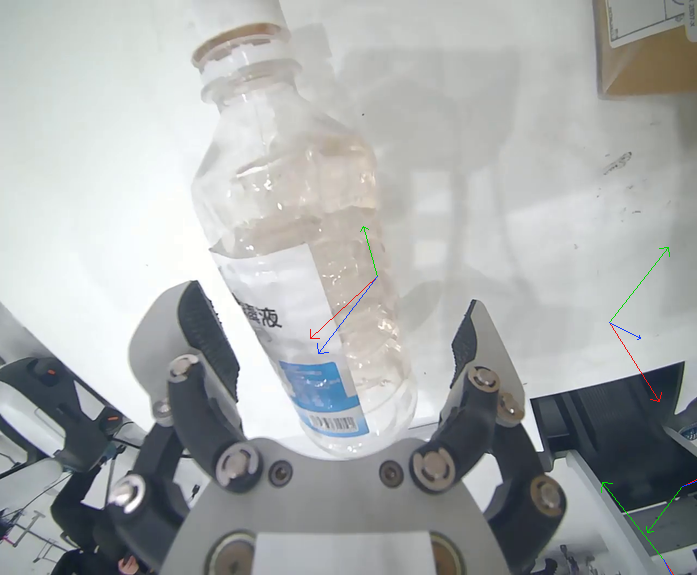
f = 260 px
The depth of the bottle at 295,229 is 7.4cm.
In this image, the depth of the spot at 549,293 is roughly 13.8cm.
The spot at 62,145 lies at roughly 13.4cm from the camera.
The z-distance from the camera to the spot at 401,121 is 10.9cm.
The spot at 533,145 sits 10.5cm from the camera.
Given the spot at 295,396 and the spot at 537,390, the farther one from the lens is the spot at 537,390.
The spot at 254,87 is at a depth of 7.1cm.
